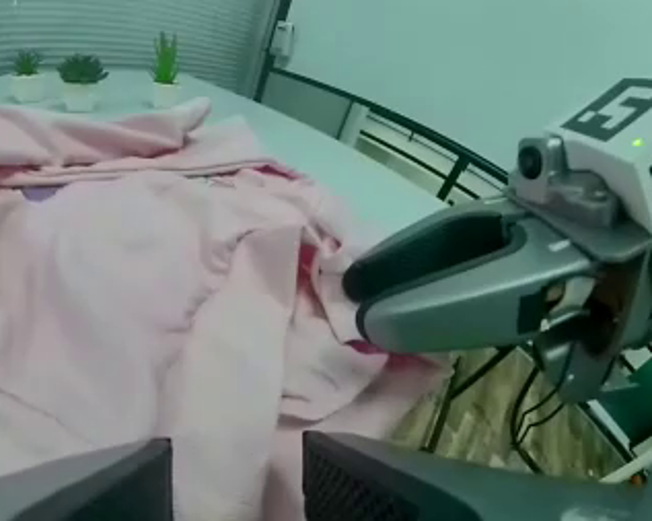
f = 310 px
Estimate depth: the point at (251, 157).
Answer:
35.3 cm
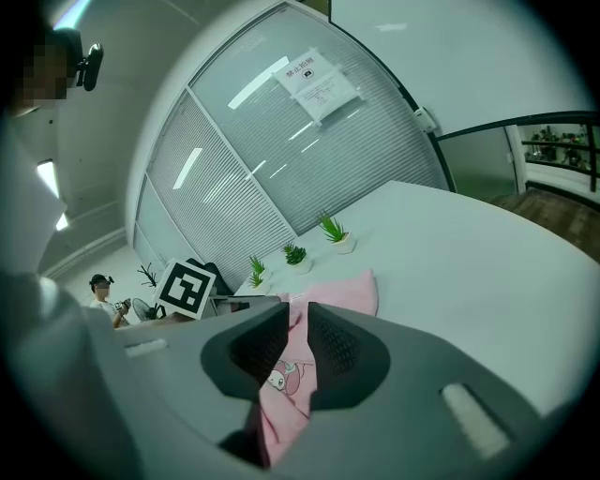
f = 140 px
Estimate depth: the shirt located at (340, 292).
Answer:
26.1 cm
